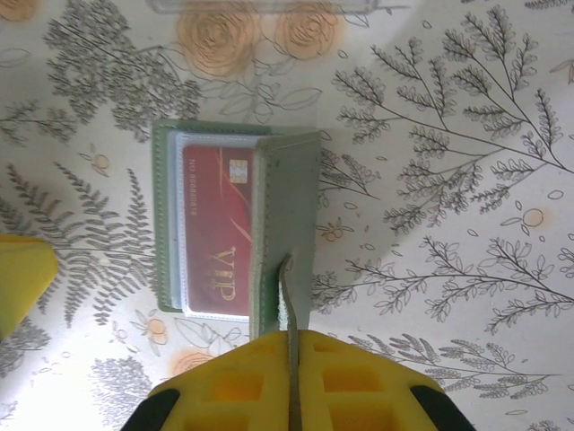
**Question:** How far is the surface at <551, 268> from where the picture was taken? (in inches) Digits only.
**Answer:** 6.7

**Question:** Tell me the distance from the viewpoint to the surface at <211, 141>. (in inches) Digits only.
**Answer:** 6.4

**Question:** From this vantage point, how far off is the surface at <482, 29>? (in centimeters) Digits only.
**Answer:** 14.9

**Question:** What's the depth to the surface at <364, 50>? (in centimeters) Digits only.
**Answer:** 15.7

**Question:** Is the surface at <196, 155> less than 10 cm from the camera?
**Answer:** Nope.

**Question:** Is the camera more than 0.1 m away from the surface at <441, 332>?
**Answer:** Yep.

